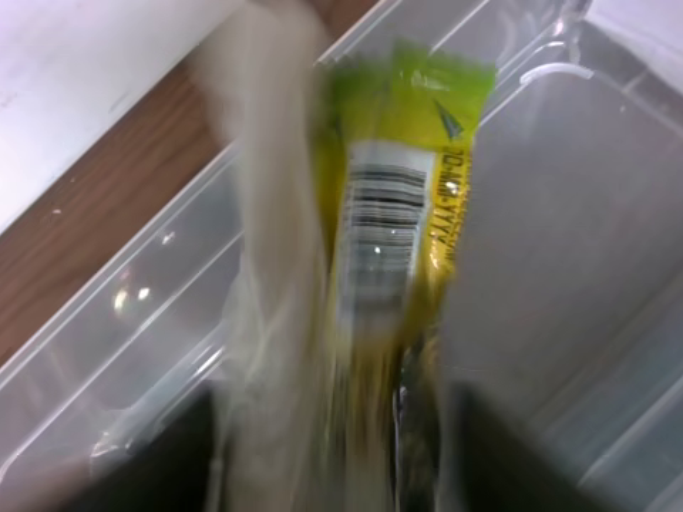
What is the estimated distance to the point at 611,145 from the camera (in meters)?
0.212

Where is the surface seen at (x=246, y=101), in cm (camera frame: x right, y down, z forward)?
(-5.1, -8.4, 24.8)

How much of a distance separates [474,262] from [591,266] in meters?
0.049

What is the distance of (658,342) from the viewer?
0.626 ft

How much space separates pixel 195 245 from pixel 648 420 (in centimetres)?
22.0

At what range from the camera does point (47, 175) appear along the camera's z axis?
26.5 centimetres

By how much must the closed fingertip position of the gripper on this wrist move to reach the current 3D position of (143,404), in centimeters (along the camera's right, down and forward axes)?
(-9.7, 4.0, 13.2)

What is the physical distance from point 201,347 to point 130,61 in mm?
162

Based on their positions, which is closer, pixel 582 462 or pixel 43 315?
pixel 582 462

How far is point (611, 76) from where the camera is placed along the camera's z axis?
0.710ft

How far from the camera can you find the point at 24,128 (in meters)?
0.239

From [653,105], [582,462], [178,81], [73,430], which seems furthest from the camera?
[178,81]

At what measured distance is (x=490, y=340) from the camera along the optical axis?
204 mm

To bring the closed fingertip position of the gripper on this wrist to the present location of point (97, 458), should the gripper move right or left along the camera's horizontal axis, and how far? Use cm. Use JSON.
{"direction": "left", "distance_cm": 11.9}

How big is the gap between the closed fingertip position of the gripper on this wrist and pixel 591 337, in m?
0.148

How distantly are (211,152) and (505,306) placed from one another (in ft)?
0.566

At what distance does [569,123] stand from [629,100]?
2.8cm

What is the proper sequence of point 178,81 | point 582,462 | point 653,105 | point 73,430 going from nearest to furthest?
point 582,462 < point 653,105 < point 73,430 < point 178,81

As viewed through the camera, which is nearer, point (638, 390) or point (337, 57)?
point (638, 390)

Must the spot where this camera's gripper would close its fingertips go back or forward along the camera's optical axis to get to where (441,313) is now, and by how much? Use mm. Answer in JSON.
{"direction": "forward", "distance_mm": 115}

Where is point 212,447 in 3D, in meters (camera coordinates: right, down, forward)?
(-0.026, 0.039, 0.093)

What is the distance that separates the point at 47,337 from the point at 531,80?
0.289 metres

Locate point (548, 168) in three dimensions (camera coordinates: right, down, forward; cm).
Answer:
(9.6, -4.1, 21.6)

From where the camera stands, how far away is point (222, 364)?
0.734 ft

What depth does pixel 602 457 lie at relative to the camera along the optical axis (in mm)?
185

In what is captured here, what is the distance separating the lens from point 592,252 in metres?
0.204

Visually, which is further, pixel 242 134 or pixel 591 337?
pixel 242 134
